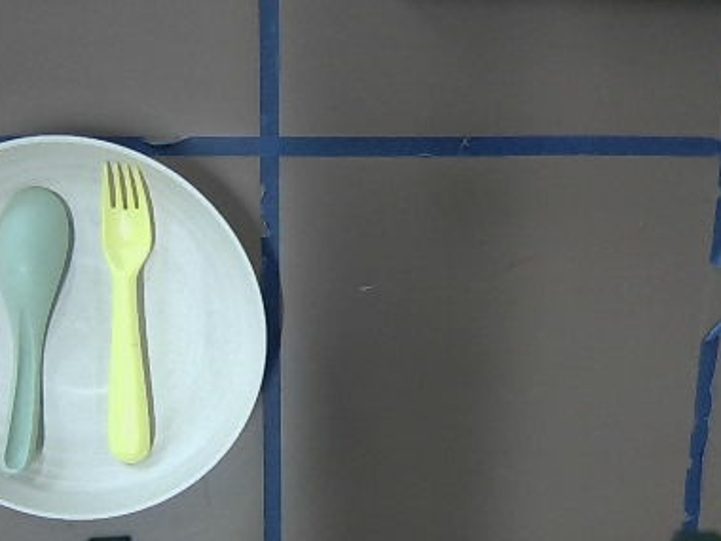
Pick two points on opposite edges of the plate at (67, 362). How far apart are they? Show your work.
Actual span ~ 20.0 cm
Edge pixels: (67, 137), (67, 519)
Span in pixels = 519 - 137 = 382 px
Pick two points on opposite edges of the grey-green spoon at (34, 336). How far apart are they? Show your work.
Actual span ~ 14.4 cm
Edge pixels: (34, 186), (34, 456)
Span in pixels = 456 - 186 = 270 px
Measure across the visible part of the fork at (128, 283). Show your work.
Actual span ~ 15.7 cm
Edge pixels: (128, 164), (128, 462)
Span in pixels = 462 - 164 = 298 px
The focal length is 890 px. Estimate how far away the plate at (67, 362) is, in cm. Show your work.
Depth = focal length * actual span / span in pixels = 890 * 20.0 / 382 = 46.6 cm
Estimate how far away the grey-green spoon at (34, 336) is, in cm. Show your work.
Depth = focal length * actual span / span in pixels = 890 * 14.4 / 270 = 47.5 cm
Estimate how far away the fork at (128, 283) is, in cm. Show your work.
Depth = focal length * actual span / span in pixels = 890 * 15.7 / 298 = 46.9 cm
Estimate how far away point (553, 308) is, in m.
0.477
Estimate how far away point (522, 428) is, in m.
0.493
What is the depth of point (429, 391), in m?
0.487
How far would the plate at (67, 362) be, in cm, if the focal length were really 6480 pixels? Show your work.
Depth = focal length * actual span / span in pixels = 6480 * 20.0 / 382 = 339.3 cm
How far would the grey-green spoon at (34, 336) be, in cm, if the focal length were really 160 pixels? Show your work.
Depth = focal length * actual span / span in pixels = 160 * 14.4 / 270 = 8.5 cm
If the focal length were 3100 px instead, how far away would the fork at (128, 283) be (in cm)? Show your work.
Depth = focal length * actual span / span in pixels = 3100 * 15.7 / 298 = 163.3 cm
